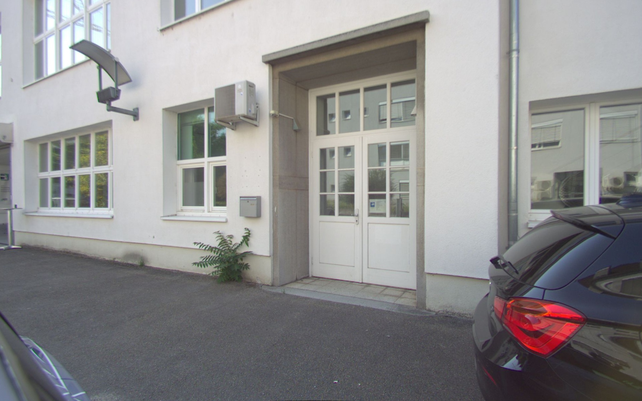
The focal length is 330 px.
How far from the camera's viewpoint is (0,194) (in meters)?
14.9

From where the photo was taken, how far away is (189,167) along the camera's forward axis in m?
6.92

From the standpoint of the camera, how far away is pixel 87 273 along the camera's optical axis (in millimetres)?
6459

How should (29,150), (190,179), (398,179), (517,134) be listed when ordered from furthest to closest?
1. (29,150)
2. (398,179)
3. (190,179)
4. (517,134)

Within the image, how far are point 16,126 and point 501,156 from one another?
12869mm

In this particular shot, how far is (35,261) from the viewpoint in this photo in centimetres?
767

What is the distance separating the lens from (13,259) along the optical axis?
7.86 metres

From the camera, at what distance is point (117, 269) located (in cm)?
719

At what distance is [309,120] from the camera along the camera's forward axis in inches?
228

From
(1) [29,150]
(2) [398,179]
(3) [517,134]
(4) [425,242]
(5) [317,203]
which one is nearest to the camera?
(3) [517,134]

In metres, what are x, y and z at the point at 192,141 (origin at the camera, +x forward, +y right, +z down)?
(7.24, -2.68, -1.23)

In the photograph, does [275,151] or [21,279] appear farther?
[21,279]

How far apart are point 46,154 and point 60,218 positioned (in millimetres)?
3009

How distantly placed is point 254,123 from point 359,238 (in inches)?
96.9

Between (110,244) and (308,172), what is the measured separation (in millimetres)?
5116

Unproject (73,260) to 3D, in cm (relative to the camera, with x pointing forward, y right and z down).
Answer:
(783, -570, 139)

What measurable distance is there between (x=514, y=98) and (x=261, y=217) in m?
3.69

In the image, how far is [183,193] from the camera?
22.4 feet

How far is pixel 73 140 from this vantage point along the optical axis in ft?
31.4

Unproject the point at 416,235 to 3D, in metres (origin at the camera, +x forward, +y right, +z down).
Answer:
(4.91, 1.47, 0.52)

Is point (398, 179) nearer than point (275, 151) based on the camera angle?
No

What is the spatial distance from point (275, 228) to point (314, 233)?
820 millimetres

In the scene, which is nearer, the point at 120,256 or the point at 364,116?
the point at 364,116
